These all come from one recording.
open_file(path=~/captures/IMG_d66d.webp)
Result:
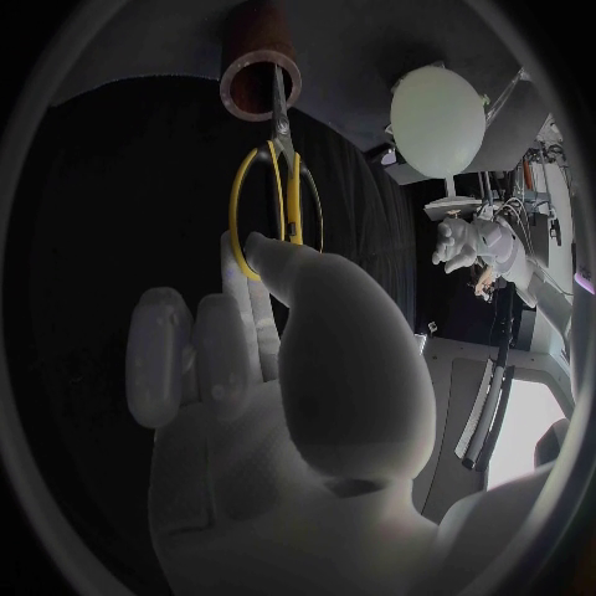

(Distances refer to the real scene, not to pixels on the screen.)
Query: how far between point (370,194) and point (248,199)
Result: 37.8 inches
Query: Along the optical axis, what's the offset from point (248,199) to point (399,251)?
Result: 42.3 inches
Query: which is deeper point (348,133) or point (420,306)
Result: Point (420,306)
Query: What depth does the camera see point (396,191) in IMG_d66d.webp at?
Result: 59.3 inches
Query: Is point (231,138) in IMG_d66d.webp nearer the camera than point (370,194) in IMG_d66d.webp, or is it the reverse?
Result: Point (231,138) in IMG_d66d.webp
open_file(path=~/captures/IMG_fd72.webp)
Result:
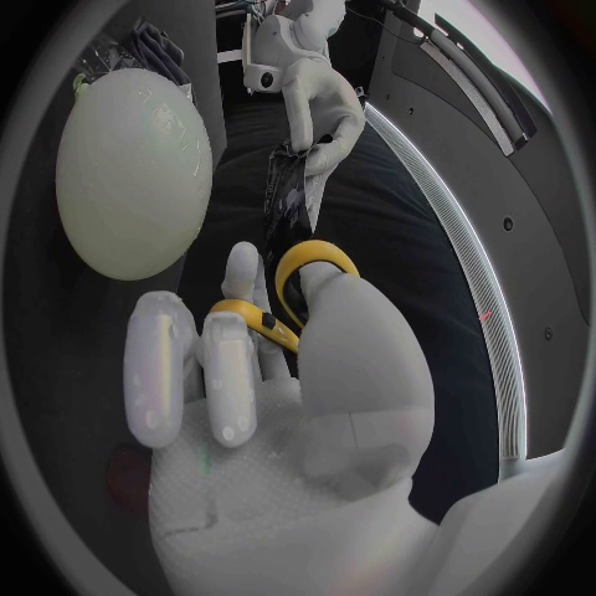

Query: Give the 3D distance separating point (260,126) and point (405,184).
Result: 58.1 inches
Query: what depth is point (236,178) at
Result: 36.2 inches
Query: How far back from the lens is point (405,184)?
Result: 47.4 inches
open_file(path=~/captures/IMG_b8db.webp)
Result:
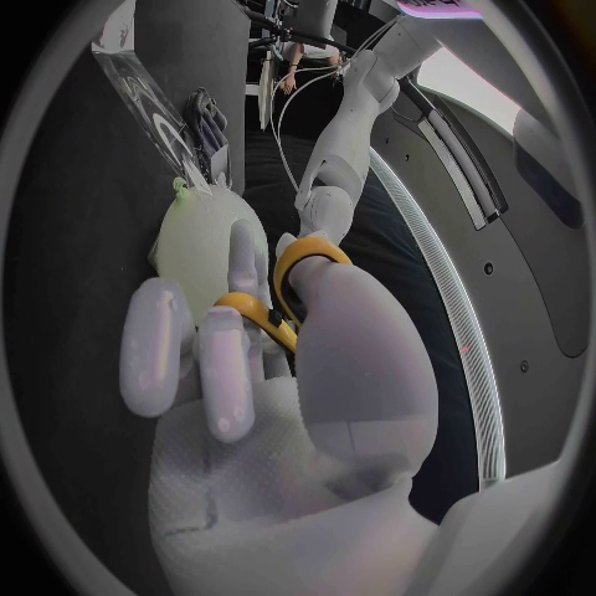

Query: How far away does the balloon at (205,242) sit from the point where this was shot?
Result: 6.0 inches
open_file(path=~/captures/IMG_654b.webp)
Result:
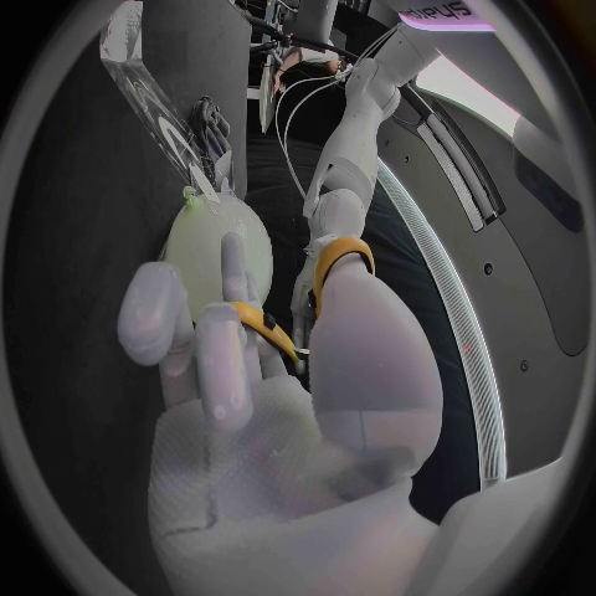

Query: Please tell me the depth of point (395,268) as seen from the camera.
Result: 46.5 inches
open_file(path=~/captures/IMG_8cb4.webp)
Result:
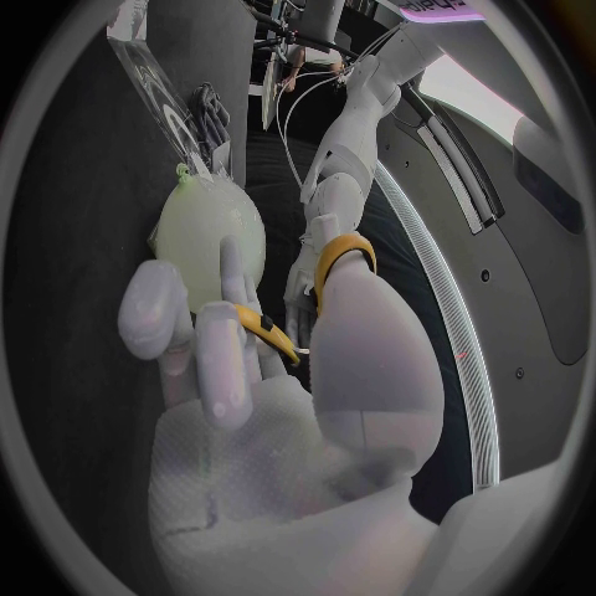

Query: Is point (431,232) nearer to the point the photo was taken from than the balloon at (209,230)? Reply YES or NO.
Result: NO
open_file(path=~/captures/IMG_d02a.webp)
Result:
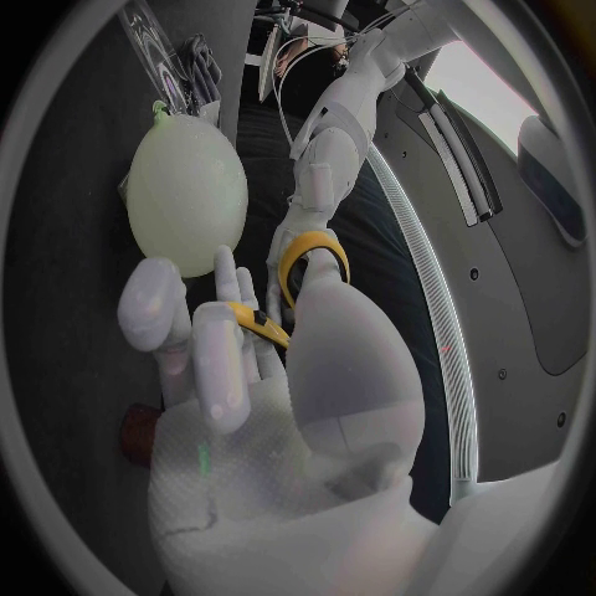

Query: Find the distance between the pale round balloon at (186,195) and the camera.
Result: 4.9 inches
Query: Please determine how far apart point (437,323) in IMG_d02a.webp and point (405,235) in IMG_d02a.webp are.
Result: 30.8 inches
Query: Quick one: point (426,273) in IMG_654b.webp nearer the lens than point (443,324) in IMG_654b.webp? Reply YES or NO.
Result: NO
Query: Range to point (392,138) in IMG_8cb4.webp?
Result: 65.6 inches
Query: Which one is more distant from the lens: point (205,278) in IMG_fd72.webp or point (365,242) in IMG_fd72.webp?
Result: Point (365,242) in IMG_fd72.webp
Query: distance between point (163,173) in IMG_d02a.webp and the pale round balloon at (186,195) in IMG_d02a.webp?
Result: 1.1 inches
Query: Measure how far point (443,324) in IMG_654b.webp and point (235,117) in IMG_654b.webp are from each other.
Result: 65.3 inches
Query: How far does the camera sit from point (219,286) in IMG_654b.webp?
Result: 6.6 inches
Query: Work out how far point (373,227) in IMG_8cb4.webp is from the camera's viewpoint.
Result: 55.1 inches
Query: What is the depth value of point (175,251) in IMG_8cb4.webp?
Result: 6.1 inches
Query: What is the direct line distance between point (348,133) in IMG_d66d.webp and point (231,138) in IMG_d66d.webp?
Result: 14.2 inches
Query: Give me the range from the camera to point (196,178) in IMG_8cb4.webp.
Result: 5.9 inches
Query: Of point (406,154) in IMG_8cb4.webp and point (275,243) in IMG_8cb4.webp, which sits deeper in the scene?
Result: Point (406,154) in IMG_8cb4.webp
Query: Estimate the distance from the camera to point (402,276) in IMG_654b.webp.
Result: 45.7 inches
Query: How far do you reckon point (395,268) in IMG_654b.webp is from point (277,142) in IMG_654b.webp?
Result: 79.9 inches
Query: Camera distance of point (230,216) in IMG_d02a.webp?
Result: 6.6 inches
